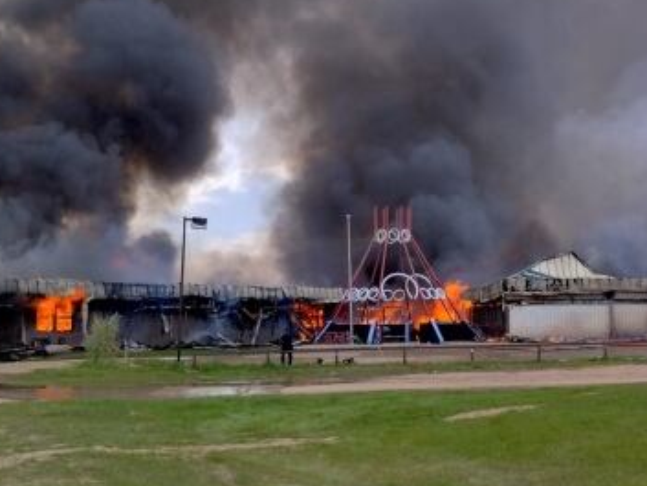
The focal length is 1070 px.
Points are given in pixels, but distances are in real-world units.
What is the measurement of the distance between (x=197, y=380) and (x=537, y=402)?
22.6m

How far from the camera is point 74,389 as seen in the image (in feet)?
136

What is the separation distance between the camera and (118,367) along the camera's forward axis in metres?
51.5

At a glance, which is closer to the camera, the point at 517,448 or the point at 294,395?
the point at 517,448

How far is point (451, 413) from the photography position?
24.1 m

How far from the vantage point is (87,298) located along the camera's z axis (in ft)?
247

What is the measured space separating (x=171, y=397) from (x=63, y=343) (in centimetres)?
4150

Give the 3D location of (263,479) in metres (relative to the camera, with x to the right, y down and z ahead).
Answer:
(-0.93, 3.63, 16.39)

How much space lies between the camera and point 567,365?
1848 inches

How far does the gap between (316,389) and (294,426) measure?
1282 cm

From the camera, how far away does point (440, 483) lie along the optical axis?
15095mm

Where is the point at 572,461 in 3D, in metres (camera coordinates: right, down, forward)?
(3.68, 3.22, 15.72)

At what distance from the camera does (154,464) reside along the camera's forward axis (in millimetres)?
18149

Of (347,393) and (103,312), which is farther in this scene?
(103,312)

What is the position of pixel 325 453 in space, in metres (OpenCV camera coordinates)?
(0.03, 3.80, 19.21)

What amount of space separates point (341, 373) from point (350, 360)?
23.4ft

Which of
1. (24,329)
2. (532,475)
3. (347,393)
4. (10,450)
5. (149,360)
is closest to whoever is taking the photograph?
(532,475)

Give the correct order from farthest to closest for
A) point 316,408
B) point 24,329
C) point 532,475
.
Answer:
point 24,329, point 316,408, point 532,475

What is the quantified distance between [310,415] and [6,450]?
26.3ft

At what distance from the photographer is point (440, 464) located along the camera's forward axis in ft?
54.8

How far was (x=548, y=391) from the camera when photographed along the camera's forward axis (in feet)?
93.7

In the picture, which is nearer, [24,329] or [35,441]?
[35,441]

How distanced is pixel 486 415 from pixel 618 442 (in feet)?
19.6
